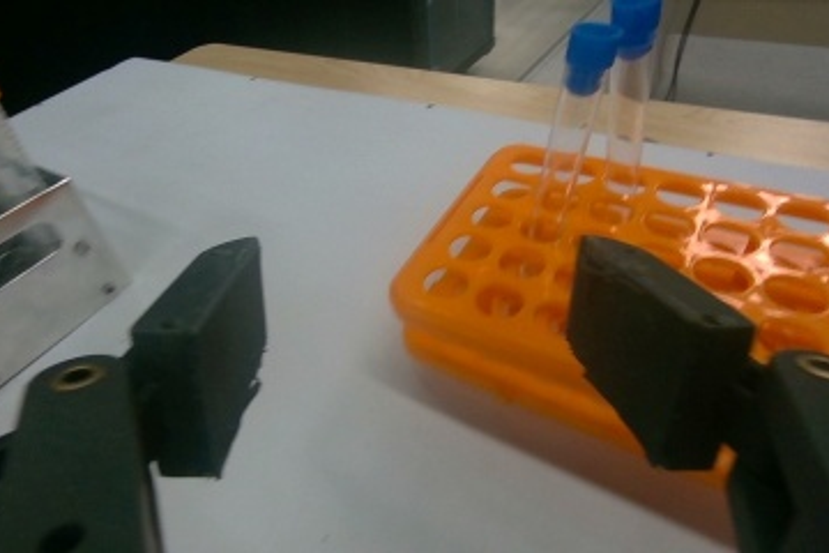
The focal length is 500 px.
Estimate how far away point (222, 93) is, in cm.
47.9
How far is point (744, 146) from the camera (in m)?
0.347
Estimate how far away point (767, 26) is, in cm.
115.8
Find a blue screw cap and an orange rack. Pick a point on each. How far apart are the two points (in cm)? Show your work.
Blue screw cap: at (595, 40), depth ~ 15.8 cm
Orange rack: at (770, 247), depth ~ 18.9 cm
Gap in the image plane ~ 10.3 cm
Depth gap = 18.9 - 15.8 = 3.1 cm
Straight-line distance = sqrt(gap in the image plane**2 + depth gap**2) = sqrt(10.3**2 + 3.1**2) = 10.8 cm
